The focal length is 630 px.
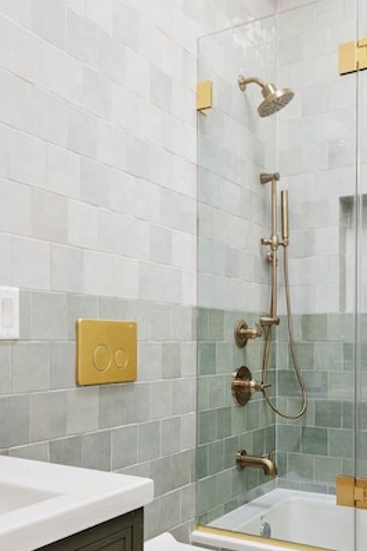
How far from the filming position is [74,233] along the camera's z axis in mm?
1682

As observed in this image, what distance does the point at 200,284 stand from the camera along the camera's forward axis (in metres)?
2.24

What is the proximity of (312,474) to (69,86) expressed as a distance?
1507 mm

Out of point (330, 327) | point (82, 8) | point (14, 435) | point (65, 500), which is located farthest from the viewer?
point (330, 327)

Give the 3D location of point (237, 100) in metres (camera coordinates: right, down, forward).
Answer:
(0.20, -0.64, 2.43)

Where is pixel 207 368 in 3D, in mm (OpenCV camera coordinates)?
(84, 338, 2225)

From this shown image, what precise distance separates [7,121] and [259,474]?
1.53 metres

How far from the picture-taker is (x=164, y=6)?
2144 millimetres

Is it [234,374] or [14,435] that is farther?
[234,374]

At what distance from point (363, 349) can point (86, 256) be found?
1.04 meters

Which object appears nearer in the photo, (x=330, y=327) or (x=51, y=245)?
(x=51, y=245)

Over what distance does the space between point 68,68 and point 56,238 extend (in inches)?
17.7

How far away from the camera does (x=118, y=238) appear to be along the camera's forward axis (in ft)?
6.09

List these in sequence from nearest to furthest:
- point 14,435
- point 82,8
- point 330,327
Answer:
1. point 14,435
2. point 82,8
3. point 330,327

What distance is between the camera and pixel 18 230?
1515 mm

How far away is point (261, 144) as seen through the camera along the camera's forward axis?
248 cm

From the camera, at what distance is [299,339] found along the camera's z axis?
2.38m

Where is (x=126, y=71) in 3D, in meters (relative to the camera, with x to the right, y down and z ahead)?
(-0.17, -0.59, 1.94)

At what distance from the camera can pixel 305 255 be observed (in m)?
2.42

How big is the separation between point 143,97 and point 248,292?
2.66 feet

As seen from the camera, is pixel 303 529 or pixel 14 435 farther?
pixel 303 529

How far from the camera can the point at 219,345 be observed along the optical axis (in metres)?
2.29

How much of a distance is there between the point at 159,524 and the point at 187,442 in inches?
11.2
